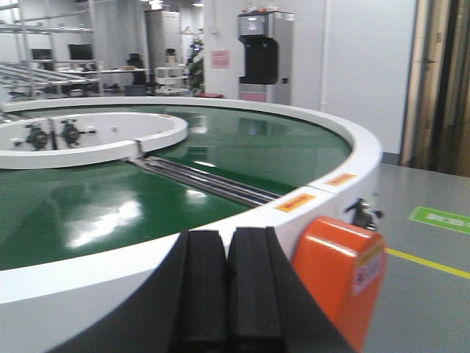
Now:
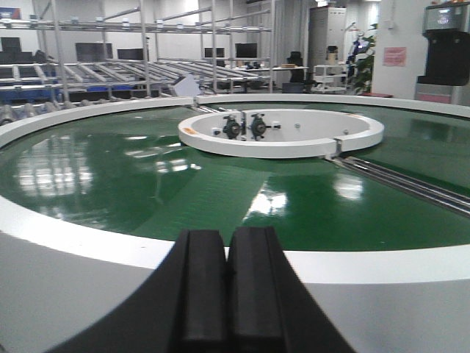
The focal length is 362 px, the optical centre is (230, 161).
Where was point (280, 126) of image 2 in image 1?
[95, 131]
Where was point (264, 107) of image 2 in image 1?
[80, 112]
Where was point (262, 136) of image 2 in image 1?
[77, 143]
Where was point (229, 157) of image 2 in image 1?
[17, 170]
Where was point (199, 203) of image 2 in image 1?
out of view
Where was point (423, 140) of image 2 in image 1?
[222, 135]
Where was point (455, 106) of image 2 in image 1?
[255, 102]
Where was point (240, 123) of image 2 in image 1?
[48, 131]
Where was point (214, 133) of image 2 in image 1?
[14, 145]
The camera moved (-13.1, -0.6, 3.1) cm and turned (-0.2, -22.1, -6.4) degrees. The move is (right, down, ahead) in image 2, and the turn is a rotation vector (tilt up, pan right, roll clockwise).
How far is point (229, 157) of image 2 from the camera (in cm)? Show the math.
Match in image 1: (17, 170)
Lens distortion: small
Corrected for the turn = (17, 170) rotated by (0.2, 22.1, 6.4) degrees = (177, 154)
Shift in x = 177 - 229 = -52 px
Pixels from centre = 177 - 230 = -53 px
Depth = (focal length · move right - pixels from centre · move ahead) / shift = (362 · (-13.1) - (-53) · 3.1) / (-52) = (-4742.2 - (-164.3)) / (-52) = -4577.9 / (-52) = 88.0 cm
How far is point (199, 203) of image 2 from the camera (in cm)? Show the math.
Match in image 1: out of view, so can't triangulate
Estimated depth ≈ 63.0 cm
